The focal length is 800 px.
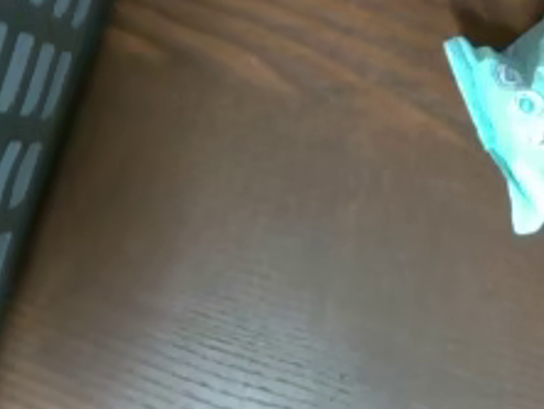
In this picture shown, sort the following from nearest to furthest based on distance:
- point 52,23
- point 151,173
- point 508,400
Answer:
point 52,23
point 508,400
point 151,173

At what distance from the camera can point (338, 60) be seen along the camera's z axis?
1.125ft

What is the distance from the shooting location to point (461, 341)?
0.336 meters

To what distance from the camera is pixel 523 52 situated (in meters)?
0.299

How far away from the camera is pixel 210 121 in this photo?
0.352 metres

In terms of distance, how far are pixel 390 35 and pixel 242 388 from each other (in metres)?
0.165

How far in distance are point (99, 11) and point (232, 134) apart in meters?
0.074

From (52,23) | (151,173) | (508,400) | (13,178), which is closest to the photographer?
(52,23)

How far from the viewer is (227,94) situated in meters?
0.351

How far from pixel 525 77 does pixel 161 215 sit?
165mm

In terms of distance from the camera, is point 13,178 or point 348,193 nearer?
point 13,178

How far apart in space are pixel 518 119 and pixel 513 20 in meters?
0.058

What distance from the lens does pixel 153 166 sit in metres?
0.357

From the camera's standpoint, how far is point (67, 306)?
364 millimetres

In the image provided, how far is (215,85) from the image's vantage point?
1.154ft

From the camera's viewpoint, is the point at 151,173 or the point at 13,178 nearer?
the point at 13,178

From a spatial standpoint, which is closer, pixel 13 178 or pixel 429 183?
pixel 13 178

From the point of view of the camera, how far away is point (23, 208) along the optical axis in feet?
1.068

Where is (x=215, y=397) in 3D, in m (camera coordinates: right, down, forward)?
(-0.024, 0.085, 0.354)

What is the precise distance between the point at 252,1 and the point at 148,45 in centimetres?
4.9

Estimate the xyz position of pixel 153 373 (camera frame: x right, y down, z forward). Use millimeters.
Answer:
(-51, 75, 358)

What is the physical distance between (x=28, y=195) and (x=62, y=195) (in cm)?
3.9

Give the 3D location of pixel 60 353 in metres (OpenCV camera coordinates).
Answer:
(-0.094, 0.067, 0.365)
